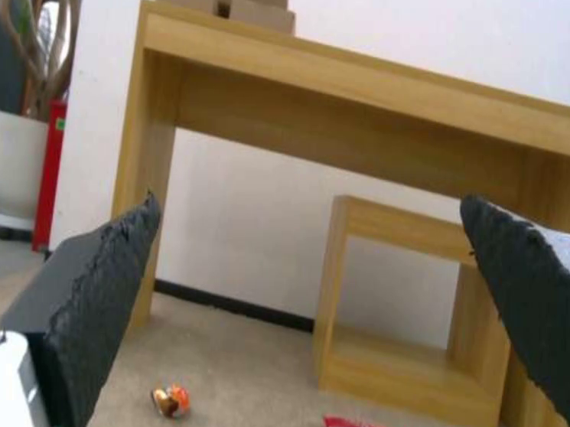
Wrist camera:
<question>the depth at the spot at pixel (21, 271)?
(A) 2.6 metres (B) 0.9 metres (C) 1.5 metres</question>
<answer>(C) 1.5 metres</answer>
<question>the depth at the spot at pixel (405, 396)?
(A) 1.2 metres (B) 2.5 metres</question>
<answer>(A) 1.2 metres</answer>
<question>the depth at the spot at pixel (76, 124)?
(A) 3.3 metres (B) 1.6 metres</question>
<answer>(B) 1.6 metres</answer>
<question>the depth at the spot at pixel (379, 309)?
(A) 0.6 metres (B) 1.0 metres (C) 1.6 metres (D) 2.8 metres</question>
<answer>(C) 1.6 metres</answer>
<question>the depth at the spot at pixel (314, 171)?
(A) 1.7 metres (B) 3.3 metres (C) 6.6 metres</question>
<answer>(A) 1.7 metres</answer>
